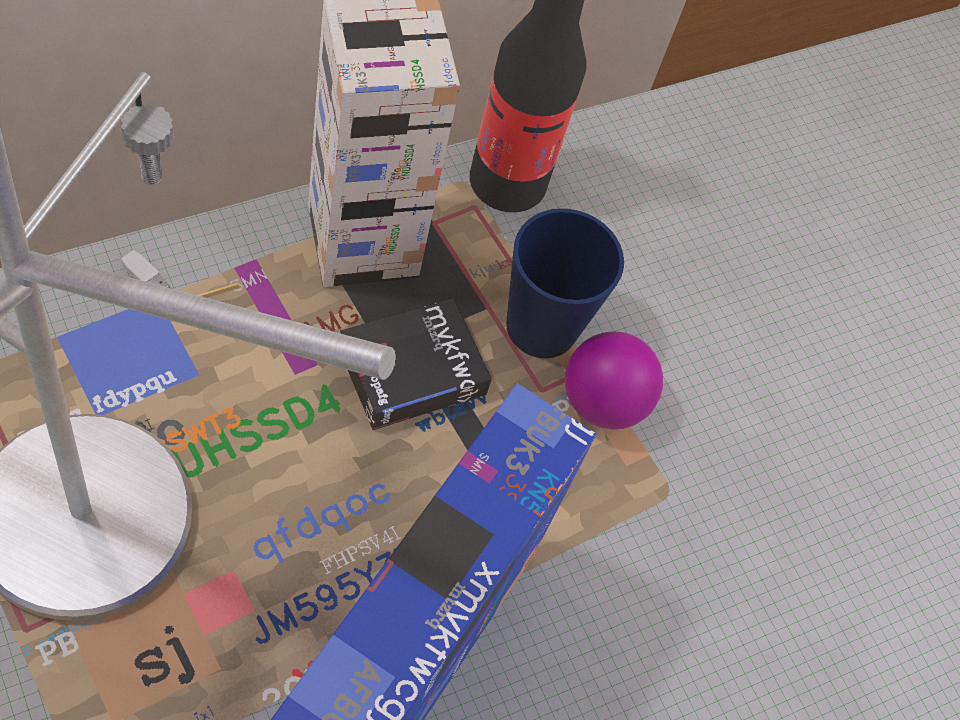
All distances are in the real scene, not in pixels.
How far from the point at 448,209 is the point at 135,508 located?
12.75 inches

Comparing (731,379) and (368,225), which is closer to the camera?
(368,225)

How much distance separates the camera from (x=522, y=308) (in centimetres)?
93.5

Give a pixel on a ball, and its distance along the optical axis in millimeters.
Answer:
(614, 380), 915 millimeters

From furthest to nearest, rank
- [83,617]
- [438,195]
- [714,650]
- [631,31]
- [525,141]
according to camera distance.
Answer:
1. [631,31]
2. [438,195]
3. [525,141]
4. [714,650]
5. [83,617]

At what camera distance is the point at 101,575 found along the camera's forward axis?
33.49 inches

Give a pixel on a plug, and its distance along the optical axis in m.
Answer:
[142,269], 0.964 m

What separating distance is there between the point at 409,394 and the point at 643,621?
213 mm

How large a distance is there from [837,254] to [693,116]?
0.160 m

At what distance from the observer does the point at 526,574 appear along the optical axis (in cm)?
90.8

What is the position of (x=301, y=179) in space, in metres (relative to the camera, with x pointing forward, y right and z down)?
(1.674, -0.214, -0.217)

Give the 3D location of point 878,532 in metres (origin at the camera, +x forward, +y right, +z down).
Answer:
(0.961, 0.275, 0.119)

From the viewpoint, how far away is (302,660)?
2.817 ft

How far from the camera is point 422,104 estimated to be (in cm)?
82.5

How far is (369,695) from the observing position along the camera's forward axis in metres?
0.664

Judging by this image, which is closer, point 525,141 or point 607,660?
point 607,660

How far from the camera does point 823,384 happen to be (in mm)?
1012

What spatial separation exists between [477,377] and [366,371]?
1.328 ft

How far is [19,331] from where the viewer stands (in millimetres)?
684
